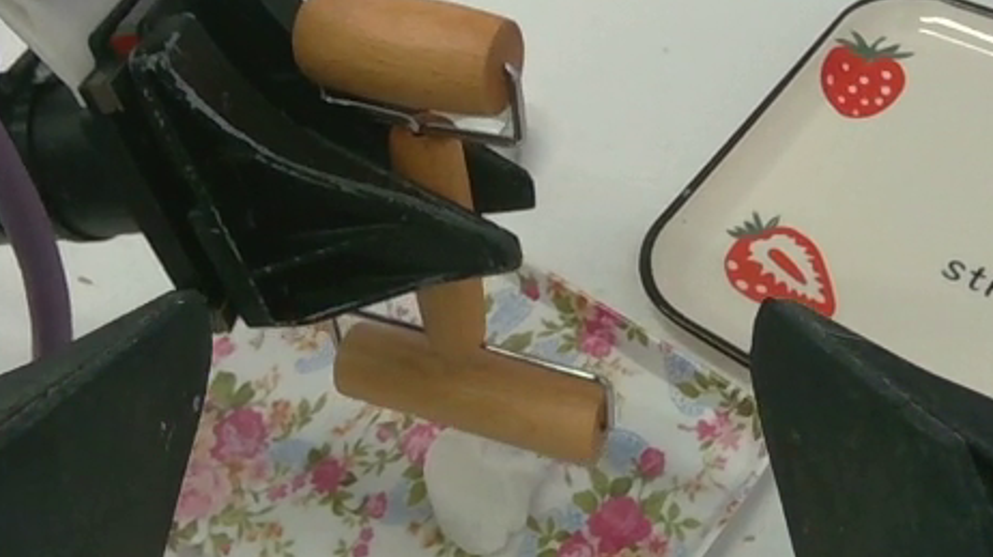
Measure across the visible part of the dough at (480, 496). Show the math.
Physical size ≈ 5.0 cm
Edges: (424, 477), (528, 512)
Apparent size = √((528 - 424)² + (512 - 477)²) = 110 px
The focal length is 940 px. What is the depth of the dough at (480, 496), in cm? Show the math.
Distance from the camera = focal length · physical size / apparent size = 940 · 5.0 / 110 = 42.7 cm
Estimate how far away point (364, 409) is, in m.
0.455
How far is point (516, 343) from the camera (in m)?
0.463
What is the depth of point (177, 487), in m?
0.132
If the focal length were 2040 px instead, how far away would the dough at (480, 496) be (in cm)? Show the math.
Distance from the camera = focal length · physical size / apparent size = 2040 · 5.0 / 110 = 92.7 cm
